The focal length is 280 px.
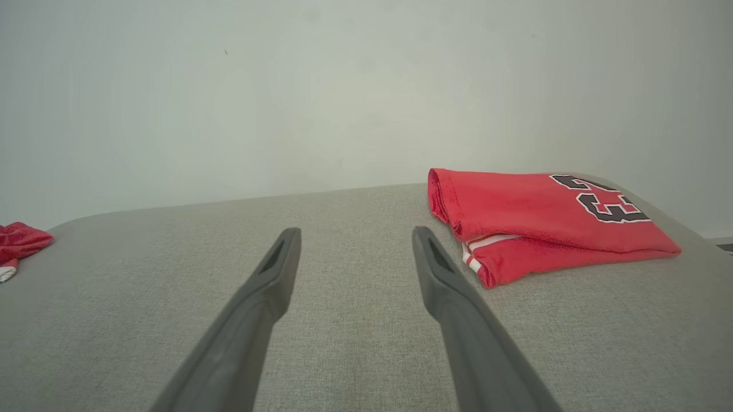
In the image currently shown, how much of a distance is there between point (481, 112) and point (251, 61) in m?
0.453

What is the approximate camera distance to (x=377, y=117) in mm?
562

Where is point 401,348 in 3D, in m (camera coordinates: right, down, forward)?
(0.026, 0.107, 0.206)

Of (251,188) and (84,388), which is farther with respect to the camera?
(251,188)

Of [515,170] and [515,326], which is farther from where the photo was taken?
[515,170]

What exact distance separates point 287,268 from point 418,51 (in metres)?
0.523

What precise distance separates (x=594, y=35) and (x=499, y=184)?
37.7cm

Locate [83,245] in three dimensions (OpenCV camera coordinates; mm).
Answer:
(-419, 62, 400)

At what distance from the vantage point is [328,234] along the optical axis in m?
0.336

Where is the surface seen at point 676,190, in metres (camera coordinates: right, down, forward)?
(0.671, -0.027, 0.576)

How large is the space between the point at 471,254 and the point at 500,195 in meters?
0.094

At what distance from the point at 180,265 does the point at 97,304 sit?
8.3 cm

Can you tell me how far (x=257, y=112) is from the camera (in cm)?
57.3

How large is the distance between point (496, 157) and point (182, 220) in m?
0.584

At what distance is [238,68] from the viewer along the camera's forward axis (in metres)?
0.538

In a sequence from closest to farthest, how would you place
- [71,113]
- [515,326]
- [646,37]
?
[515,326] < [646,37] < [71,113]

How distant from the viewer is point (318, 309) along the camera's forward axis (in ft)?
0.795

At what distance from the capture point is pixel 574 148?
0.557 meters

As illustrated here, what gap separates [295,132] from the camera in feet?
1.924

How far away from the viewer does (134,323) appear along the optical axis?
251mm

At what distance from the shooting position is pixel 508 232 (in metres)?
0.258

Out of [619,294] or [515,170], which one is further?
[515,170]

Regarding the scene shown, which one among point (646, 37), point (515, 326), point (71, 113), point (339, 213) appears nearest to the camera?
point (515, 326)
